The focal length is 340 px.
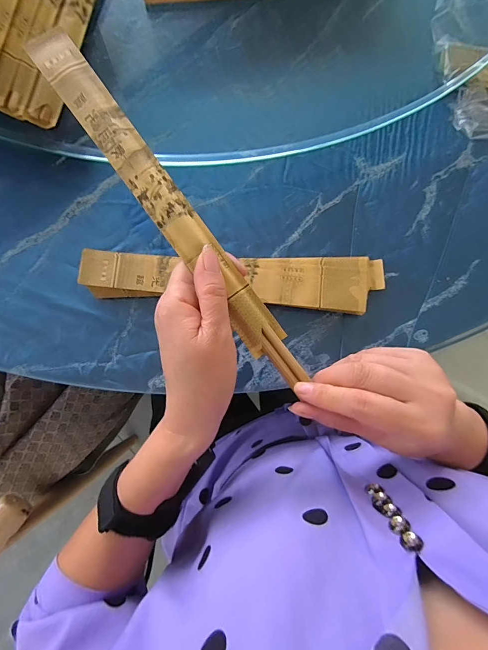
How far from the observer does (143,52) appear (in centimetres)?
32.7

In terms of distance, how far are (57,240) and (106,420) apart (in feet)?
1.222

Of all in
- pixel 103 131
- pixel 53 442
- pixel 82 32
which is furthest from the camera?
pixel 53 442

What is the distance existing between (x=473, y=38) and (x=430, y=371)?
0.407 metres

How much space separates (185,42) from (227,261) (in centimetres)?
25.0

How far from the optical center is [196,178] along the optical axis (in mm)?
346

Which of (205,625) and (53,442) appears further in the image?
(53,442)

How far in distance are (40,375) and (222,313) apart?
0.206m

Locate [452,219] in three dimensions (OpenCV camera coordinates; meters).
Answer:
(0.217, -0.110, 0.361)

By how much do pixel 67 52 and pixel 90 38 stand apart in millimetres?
125

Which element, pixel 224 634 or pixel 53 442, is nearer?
pixel 224 634

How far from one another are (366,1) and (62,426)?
2.210 ft

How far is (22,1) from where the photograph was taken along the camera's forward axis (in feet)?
0.965

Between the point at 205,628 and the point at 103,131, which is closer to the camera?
the point at 205,628

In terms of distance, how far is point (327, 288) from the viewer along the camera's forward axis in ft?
1.060

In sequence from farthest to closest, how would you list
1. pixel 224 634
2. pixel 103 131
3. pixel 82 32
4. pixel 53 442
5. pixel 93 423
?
pixel 93 423 → pixel 53 442 → pixel 82 32 → pixel 103 131 → pixel 224 634

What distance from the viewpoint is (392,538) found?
0.656 feet

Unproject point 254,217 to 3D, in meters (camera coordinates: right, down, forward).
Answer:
(0.010, -0.109, 0.345)

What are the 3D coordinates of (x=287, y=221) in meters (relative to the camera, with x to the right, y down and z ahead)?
(0.044, -0.105, 0.347)

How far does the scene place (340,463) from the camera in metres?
0.293

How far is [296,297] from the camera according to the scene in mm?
319

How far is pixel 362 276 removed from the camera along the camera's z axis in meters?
0.330

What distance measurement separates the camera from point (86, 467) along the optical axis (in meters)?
0.588
